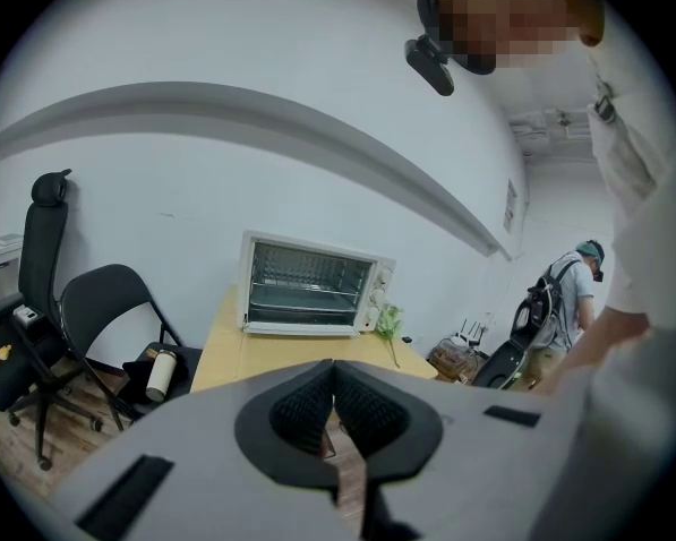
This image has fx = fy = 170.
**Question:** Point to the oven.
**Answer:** 309,286

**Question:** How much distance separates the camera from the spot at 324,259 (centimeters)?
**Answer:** 70.3 cm

